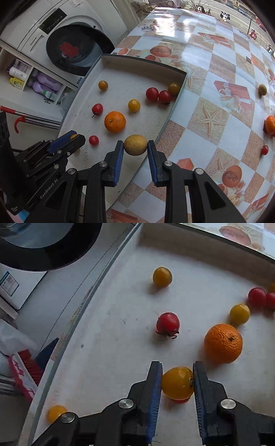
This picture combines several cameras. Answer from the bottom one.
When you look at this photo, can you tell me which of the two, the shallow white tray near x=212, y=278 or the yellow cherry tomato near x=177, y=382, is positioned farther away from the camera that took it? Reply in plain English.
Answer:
That would be the shallow white tray.
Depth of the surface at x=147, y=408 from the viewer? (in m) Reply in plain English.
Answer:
Estimated at 0.082 meters.
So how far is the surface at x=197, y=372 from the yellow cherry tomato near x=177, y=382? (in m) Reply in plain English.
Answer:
Around 0.013 meters, point to point.
